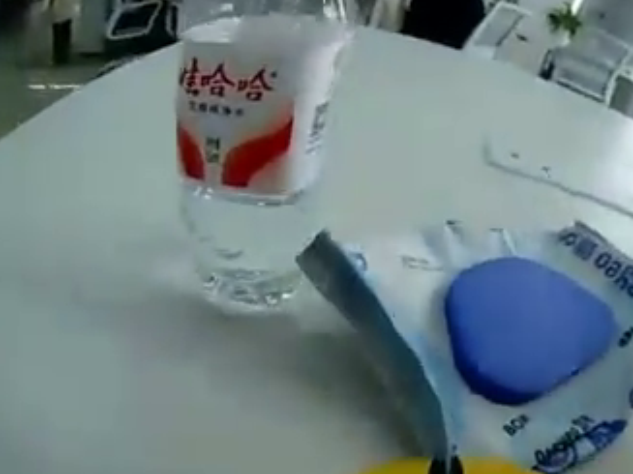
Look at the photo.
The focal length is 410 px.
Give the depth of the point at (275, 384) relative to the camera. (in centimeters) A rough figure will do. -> 15 cm
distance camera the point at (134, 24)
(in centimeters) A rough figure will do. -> 223 cm
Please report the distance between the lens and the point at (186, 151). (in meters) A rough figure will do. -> 0.13 m
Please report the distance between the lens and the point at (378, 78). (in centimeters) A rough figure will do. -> 49 cm
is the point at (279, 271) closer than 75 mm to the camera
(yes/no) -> no
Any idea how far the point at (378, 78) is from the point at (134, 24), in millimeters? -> 2490 mm
